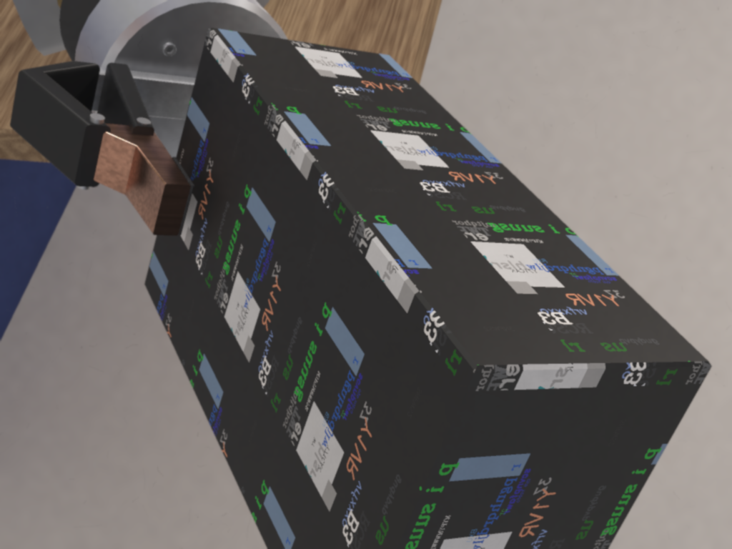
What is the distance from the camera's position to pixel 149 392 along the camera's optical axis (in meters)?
1.447

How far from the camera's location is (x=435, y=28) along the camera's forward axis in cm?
181.8

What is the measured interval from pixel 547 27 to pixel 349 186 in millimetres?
1599

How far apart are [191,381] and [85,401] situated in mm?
1174

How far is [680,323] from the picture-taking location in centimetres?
140.4

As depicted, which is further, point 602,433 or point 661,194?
point 661,194

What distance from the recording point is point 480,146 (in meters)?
0.312

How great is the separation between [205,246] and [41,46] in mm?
227

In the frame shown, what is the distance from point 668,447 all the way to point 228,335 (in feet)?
3.566

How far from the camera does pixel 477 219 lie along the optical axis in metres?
0.267

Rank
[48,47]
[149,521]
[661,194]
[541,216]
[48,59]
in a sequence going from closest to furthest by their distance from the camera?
[541,216], [48,47], [48,59], [149,521], [661,194]

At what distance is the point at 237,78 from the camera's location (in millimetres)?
309

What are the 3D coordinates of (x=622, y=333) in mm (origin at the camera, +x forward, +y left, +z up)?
(238, -57, -13)

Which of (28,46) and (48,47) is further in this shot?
(28,46)

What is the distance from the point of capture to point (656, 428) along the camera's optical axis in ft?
0.803

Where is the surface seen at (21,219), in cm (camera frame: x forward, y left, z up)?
(155.8, 49.6, 7.9)

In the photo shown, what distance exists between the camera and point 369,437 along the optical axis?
0.240 m

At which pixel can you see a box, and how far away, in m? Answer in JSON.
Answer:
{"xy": [400, 319], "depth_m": 0.230}
